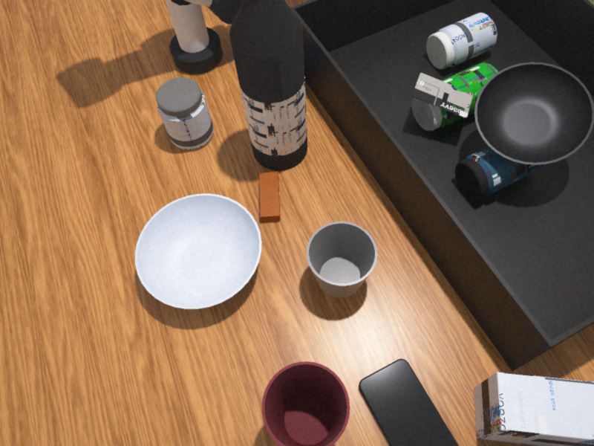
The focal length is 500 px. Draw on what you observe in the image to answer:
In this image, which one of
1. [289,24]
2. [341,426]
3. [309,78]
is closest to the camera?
[341,426]

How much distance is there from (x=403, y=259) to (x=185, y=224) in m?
0.315

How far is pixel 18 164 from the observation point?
81.4 centimetres

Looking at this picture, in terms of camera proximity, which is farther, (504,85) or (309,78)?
(309,78)

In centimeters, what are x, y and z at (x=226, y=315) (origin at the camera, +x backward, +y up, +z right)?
(-67.9, -12.5, -9.5)

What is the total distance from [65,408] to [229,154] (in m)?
0.425

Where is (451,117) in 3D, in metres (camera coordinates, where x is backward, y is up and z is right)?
(-0.767, 0.160, 0.236)

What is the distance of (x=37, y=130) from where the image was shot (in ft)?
2.776

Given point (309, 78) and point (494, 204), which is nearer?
point (494, 204)

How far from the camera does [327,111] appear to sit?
2.733ft

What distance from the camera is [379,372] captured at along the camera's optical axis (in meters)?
0.626

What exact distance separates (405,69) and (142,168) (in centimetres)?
47.4

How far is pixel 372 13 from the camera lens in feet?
2.862

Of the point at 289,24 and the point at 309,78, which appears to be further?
the point at 309,78

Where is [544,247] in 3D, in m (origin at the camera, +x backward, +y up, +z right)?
(-0.702, -0.034, 0.346)

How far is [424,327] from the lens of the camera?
65.9 cm

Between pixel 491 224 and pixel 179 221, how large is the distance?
17.72 inches

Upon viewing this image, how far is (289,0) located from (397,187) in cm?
49.0

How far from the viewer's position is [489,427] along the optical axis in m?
0.548

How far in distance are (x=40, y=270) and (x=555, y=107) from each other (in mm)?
767

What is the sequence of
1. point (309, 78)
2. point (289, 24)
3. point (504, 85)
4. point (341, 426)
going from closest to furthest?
point (341, 426), point (289, 24), point (504, 85), point (309, 78)

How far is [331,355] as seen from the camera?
2.123ft

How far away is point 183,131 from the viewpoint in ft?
2.515
